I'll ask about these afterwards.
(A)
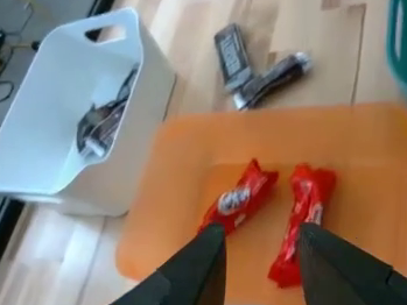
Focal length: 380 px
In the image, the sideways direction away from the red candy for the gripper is left.
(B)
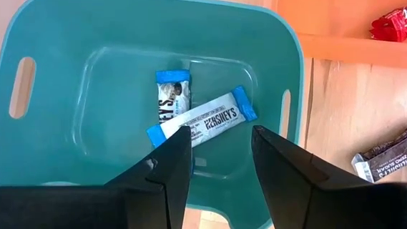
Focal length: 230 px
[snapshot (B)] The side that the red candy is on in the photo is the right.
